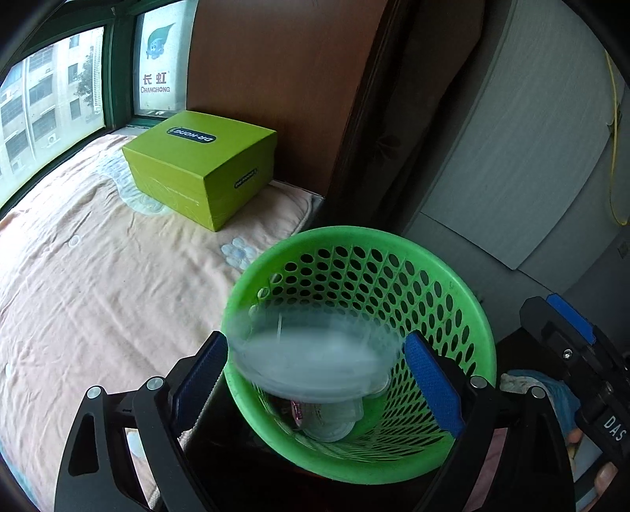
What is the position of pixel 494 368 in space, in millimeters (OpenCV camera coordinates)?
(181, 101, 178)

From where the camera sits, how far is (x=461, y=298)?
248 millimetres

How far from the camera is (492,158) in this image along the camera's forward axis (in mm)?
390

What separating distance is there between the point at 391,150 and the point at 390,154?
0.45 inches

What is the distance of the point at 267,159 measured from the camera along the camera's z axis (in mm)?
315

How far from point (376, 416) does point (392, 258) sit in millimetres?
260

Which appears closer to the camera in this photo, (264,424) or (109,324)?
(264,424)

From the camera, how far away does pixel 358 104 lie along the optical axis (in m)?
0.265

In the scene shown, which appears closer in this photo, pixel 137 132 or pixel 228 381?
pixel 228 381

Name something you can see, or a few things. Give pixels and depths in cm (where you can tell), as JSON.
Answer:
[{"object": "green box", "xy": [197, 166], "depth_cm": 22.8}, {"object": "bed cover", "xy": [79, 295]}, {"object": "clear plastic lid", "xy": [311, 366]}, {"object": "green basket", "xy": [465, 315], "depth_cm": 24.0}]

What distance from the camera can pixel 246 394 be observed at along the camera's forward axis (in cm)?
14.9

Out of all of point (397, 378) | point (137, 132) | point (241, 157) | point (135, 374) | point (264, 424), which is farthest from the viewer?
point (137, 132)

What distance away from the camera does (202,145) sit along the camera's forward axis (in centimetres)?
25.3

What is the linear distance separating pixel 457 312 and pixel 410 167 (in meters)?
0.505

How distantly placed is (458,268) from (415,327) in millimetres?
435

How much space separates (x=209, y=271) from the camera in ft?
0.819

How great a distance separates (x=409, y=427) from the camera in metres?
0.237

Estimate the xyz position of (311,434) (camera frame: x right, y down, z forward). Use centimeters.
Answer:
(-0.4, 25.2, 30.6)
